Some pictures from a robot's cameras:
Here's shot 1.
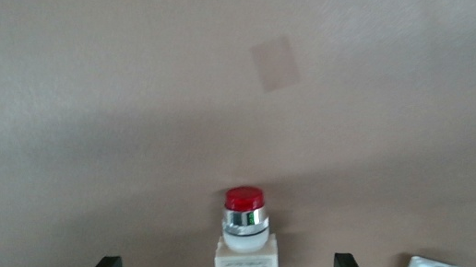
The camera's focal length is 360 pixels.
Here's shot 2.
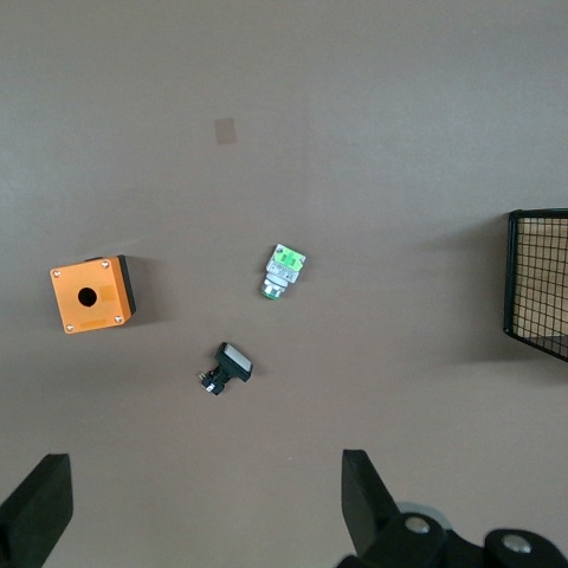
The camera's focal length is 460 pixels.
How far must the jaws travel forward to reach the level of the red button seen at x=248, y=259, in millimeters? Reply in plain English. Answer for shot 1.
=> For the fingertips to be even with the red button seen at x=248, y=259, the arm must advance 42 mm.
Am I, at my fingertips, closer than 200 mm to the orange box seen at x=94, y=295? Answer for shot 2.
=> No
